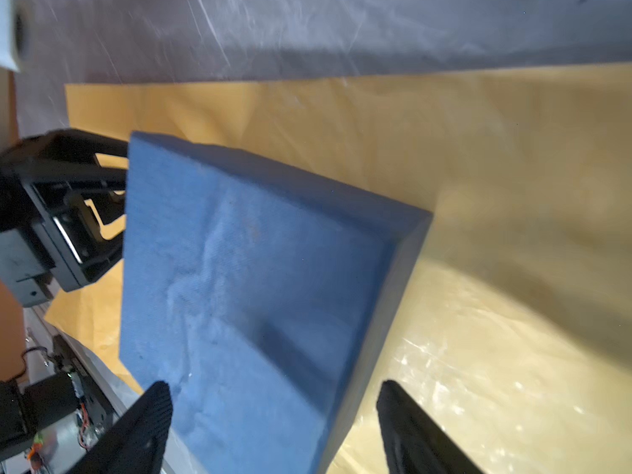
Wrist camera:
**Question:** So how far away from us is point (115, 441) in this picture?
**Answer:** 6.2cm.

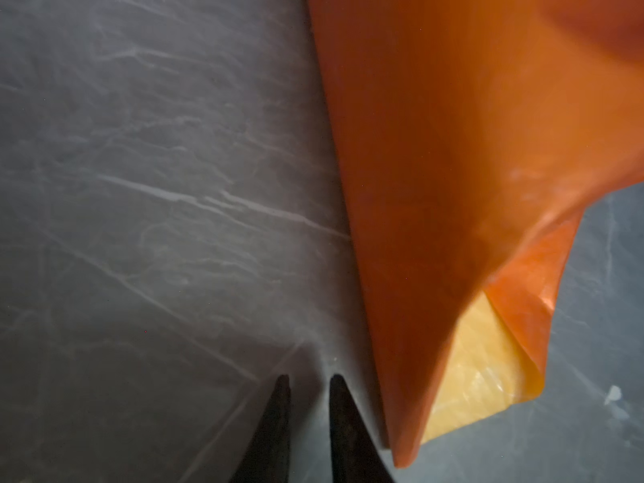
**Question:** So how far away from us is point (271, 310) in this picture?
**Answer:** 10.1cm.

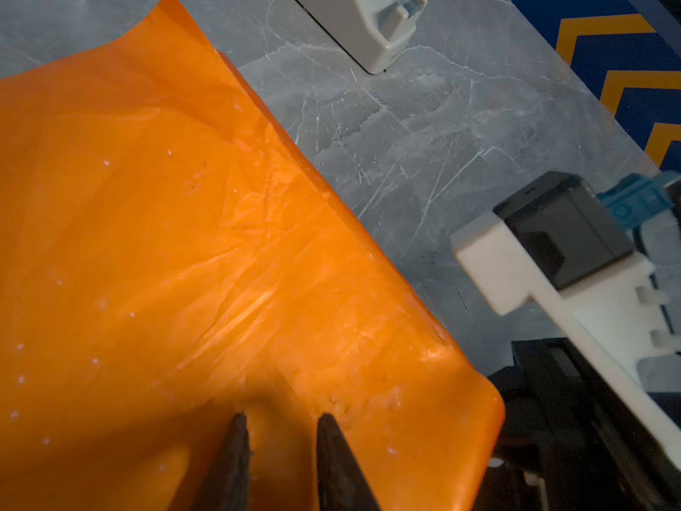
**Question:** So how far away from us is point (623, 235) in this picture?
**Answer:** 12.7cm.

